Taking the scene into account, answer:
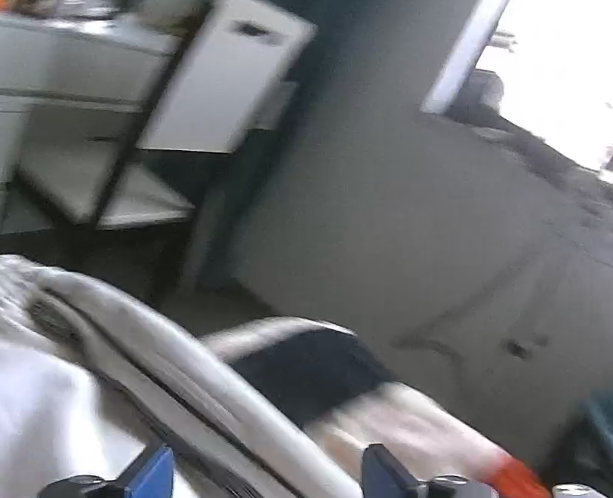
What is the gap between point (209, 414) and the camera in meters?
0.342

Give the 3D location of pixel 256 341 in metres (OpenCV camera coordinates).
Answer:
(-0.044, 0.082, 0.495)

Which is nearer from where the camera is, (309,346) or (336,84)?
(309,346)

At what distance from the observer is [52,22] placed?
934 millimetres

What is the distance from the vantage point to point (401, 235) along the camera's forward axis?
162.7 cm

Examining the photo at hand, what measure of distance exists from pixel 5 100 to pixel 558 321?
140.1 cm

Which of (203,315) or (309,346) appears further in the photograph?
(203,315)

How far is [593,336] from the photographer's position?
136.7cm

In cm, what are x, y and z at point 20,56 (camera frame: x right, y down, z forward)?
(-49.9, -35.8, 87.4)

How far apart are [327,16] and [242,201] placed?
0.644 m

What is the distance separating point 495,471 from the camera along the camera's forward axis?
48.1 centimetres

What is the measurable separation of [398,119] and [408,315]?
1.897 ft

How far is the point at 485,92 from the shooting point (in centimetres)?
164.2

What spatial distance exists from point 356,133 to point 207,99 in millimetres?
688

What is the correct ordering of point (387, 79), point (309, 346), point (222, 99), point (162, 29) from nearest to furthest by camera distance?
1. point (309, 346)
2. point (222, 99)
3. point (162, 29)
4. point (387, 79)

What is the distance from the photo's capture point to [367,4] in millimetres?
1633

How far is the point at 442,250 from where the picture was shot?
5.152 ft

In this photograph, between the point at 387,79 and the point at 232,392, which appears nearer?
the point at 232,392

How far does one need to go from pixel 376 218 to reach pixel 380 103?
350 millimetres

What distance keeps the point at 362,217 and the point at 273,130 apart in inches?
15.17

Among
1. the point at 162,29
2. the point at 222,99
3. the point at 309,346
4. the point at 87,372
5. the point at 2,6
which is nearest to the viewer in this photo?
the point at 87,372

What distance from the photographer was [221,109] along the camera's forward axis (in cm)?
117.6

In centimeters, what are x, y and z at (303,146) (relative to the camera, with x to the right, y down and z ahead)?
(-0.6, -32.4, 176.7)
